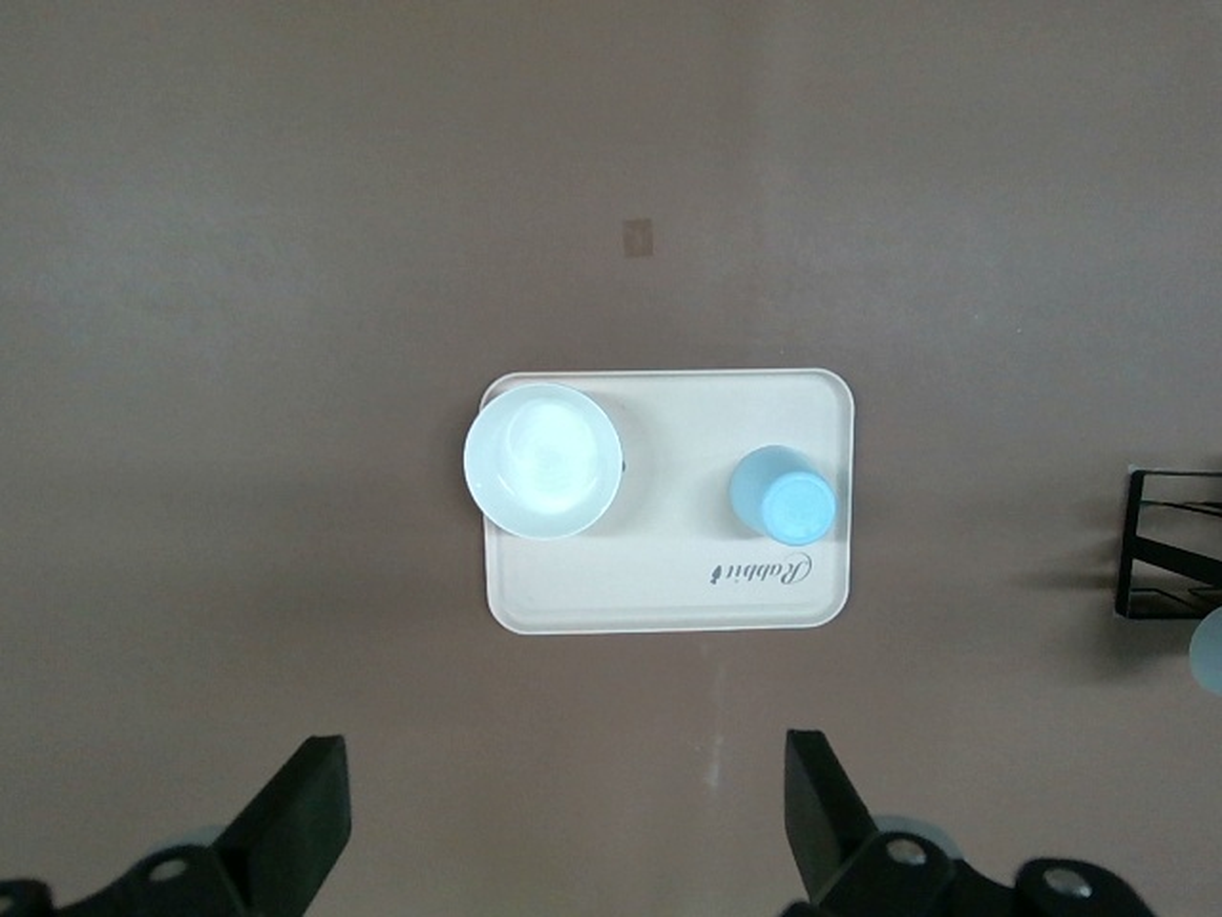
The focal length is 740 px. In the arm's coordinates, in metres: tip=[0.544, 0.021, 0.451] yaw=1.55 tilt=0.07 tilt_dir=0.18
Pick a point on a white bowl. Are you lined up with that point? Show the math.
White bowl: pixel (543, 463)
Spot straight below the gripper: (596, 462)
Offset right in the picture ≈ -0.043 m
Offset up in the picture ≈ 0.000 m
Picture right, in the arm's axes = (cos(yaw), sin(yaw)) = (cos(1.55), sin(1.55)) = (0.021, 1.000)
Picture up, in the arm's axes = (-sin(yaw), cos(yaw)) = (-1.000, 0.021)
Move = offset right · picture right + offset up · picture up = -0.043 · (0.021, 1.000) + 0.000 · (-1.000, 0.021) = (-0.001, -0.043) m
Goal = tip + move = (0.544, 0.021) + (-0.001, -0.043) = (0.543, -0.022) m
Distance to move = √((-0.001)² + (-0.043)²) = 0.043 m
Lined up (within 0.02 m)? 0.043 ≥ 0.02, so no
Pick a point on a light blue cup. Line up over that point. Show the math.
Light blue cup: pixel (783, 501)
Spot straight below the gripper: (596, 462)
Offset right in the picture ≈ 0.135 m
Offset up in the picture ≈ -0.022 m
Picture right, in the arm's axes = (cos(yaw), sin(yaw)) = (cos(1.55), sin(1.55)) = (0.021, 1.000)
Picture up, in the arm's axes = (-sin(yaw), cos(yaw)) = (-1.000, 0.021)
Move = offset right · picture right + offset up · picture up = 0.135 · (0.021, 1.000) + (-0.022) · (-1.000, 0.021) = (0.025, 0.135) m
Goal = tip + move = (0.544, 0.021) + (0.025, 0.135) = (0.569, 0.156) m
Distance to move = √(0.025² + 0.135²) = 0.137 m
Lined up before the move (within 0.02 m)? 0.137 ≥ 0.02, so no
